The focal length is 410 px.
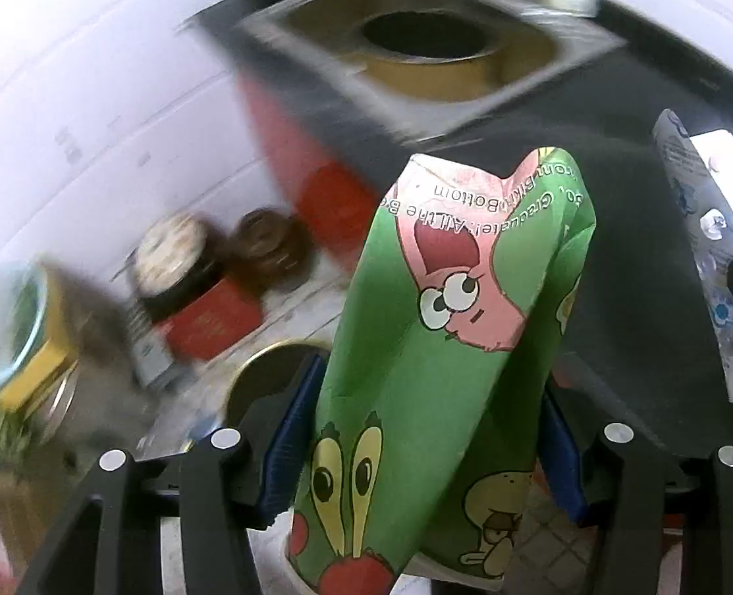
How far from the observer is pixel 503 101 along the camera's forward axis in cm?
37.4

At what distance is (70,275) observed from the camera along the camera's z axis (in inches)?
35.57

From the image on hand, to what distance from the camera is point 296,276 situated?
1.13 m

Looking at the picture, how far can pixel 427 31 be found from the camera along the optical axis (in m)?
0.56

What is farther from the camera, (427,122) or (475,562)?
(427,122)

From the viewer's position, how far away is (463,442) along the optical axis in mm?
79

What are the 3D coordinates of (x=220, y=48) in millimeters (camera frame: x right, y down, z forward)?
(-251, -392, 539)

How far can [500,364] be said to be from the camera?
8.0 centimetres

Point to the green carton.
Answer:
(449, 356)

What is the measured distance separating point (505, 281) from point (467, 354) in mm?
19

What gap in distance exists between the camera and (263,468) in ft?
0.26

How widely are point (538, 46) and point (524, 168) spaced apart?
1.700ft

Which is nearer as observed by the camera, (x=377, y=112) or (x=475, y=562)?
(x=475, y=562)

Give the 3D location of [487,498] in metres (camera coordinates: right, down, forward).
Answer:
(0.030, 0.054, 0.094)

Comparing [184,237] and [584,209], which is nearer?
[584,209]

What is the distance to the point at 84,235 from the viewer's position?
86.6 centimetres

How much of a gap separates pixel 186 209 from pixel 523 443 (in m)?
1.12

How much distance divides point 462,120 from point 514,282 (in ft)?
1.08
